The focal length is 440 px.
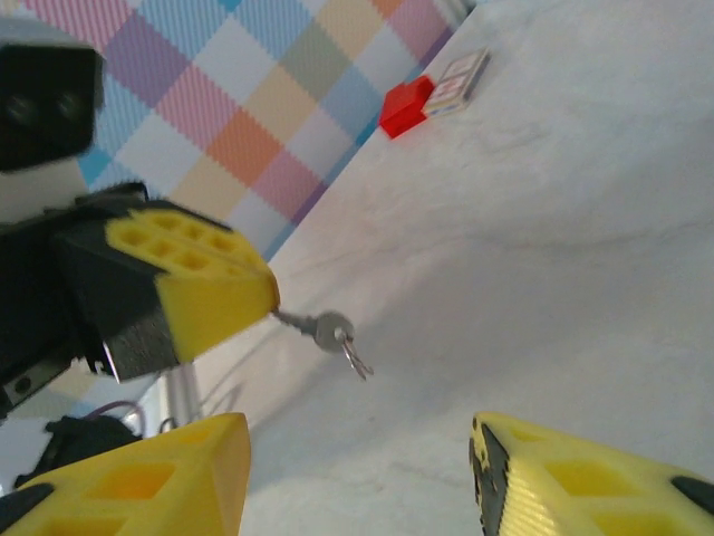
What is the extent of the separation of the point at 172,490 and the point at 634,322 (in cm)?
26.7

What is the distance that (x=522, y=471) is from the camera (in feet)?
0.216

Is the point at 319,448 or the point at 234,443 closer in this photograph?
the point at 234,443

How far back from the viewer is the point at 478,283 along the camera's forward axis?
0.352m

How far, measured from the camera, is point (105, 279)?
0.483 feet

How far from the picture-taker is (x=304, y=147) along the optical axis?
711 mm

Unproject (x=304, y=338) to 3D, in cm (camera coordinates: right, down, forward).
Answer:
(-5.2, 7.6, 48.1)

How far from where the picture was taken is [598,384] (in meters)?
0.246

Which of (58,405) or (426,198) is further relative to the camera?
(58,405)

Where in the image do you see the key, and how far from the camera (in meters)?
(329, 331), 0.163 meters

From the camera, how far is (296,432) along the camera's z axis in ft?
1.320

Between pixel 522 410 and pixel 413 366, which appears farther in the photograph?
pixel 413 366

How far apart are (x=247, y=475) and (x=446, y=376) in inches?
9.82

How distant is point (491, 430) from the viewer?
3.11 inches

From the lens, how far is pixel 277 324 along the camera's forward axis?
0.544 meters

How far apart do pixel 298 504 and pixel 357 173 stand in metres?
0.429

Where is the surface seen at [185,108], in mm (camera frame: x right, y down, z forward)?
(-237, -230, 623)

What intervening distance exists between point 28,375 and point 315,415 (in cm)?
27.1
